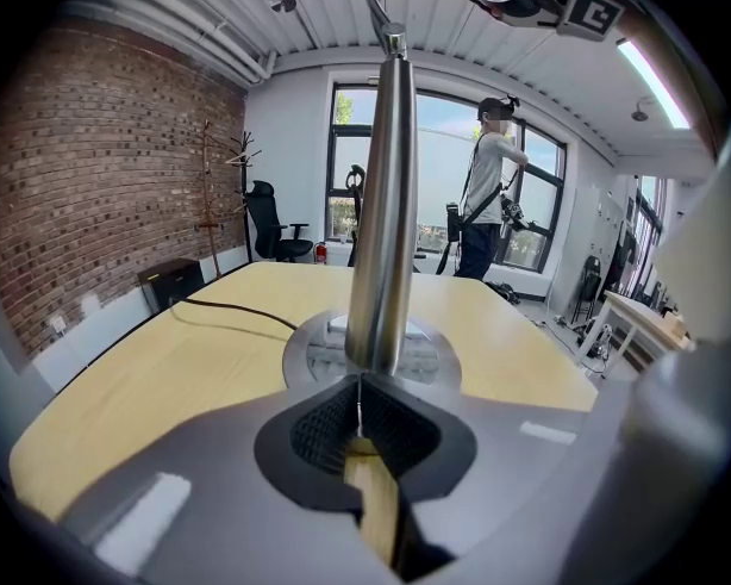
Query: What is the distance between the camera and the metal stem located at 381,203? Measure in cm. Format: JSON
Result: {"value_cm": 9.7}
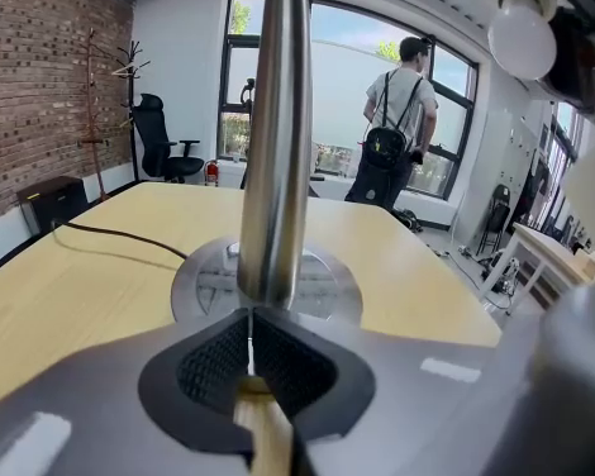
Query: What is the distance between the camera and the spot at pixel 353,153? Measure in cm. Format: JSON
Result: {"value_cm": 227.5}
